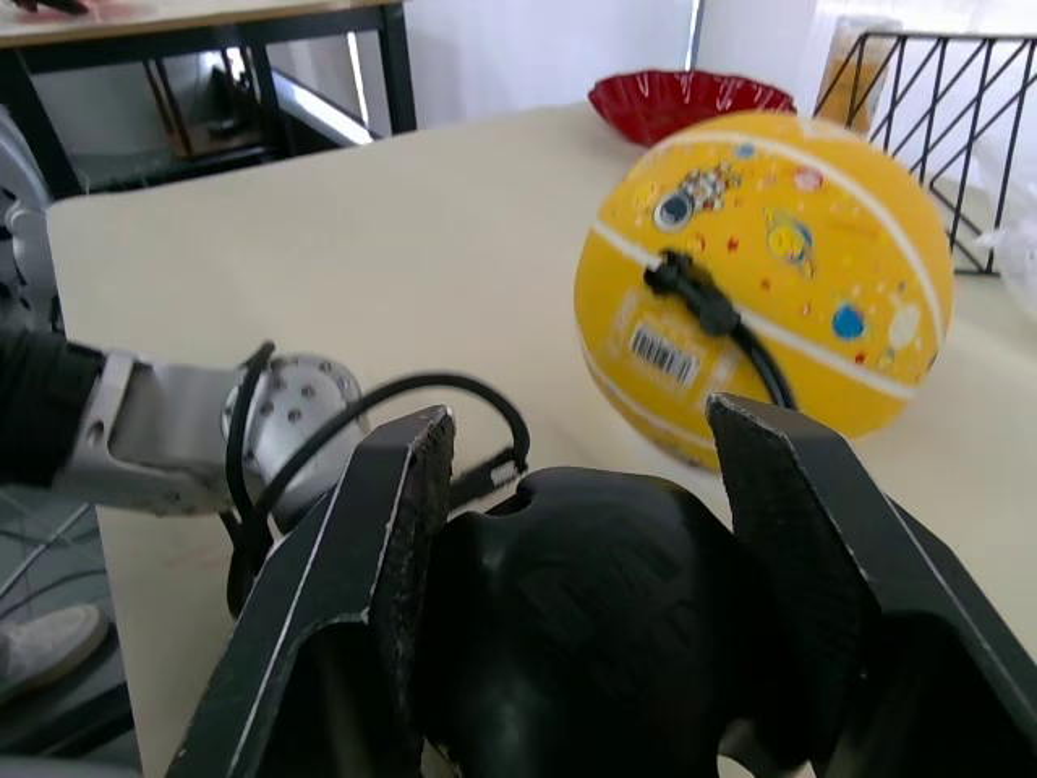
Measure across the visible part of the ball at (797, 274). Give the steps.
Real size ≈ 15.5 cm
Endpoints: (578, 323), (947, 241)
Size in the image = √((947 − 578)² + (323 − 241)²) = 378 px
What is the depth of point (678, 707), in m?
0.062
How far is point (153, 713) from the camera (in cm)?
26.0
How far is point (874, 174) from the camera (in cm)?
24.7
